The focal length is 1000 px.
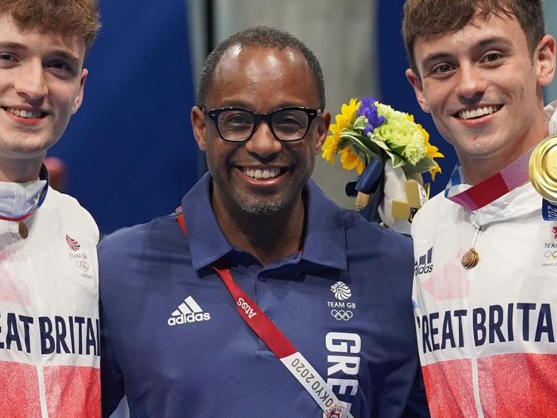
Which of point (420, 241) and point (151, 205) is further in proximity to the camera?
point (151, 205)

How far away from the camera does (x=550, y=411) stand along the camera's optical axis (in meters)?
2.87

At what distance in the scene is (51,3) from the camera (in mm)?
3057

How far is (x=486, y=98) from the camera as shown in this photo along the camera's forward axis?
10.1ft

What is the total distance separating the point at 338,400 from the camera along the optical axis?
10.6ft

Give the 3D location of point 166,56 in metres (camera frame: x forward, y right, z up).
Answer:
(7.45, -0.84, 1.14)

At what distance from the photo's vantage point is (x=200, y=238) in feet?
11.2

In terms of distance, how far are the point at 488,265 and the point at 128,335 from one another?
1196 millimetres

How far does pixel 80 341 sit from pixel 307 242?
0.84 m

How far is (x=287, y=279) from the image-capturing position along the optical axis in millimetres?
3386

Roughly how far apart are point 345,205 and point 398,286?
373 cm

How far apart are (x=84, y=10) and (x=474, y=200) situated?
1.38m

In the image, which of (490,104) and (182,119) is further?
(182,119)

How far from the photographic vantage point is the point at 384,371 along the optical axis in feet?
11.0

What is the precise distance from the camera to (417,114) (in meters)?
6.89

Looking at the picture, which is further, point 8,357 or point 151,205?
point 151,205

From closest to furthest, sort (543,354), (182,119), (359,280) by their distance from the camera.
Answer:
(543,354), (359,280), (182,119)

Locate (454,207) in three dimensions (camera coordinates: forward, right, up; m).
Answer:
(3.31, 0.58, 0.01)

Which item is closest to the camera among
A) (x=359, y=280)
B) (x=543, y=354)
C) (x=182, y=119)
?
(x=543, y=354)

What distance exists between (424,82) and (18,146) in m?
1.31

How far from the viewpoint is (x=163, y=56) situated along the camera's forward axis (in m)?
7.45

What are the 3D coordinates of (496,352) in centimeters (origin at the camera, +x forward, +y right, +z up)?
(296, 65, -43)

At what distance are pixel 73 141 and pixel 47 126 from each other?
4179mm
